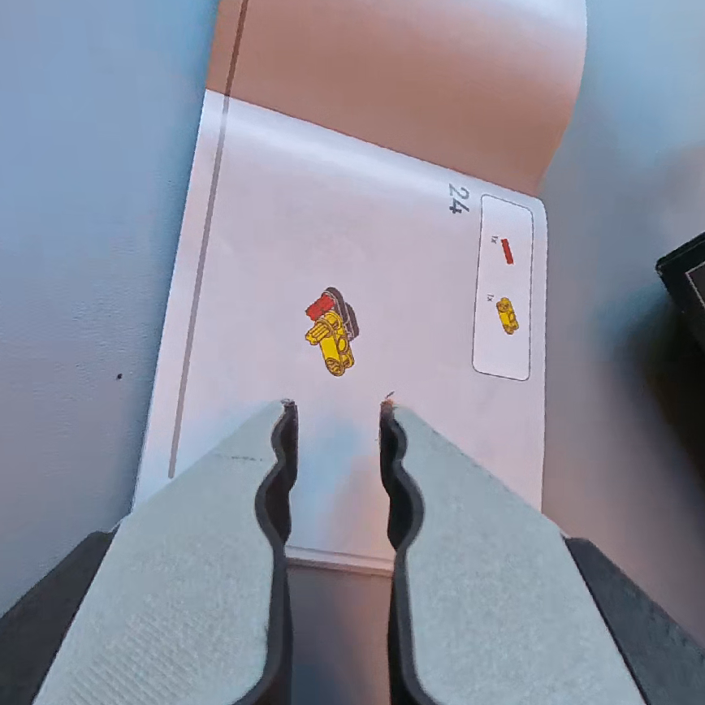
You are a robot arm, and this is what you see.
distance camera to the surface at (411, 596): 3.2 inches
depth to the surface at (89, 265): 6.2 inches
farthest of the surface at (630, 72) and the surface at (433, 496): the surface at (630, 72)
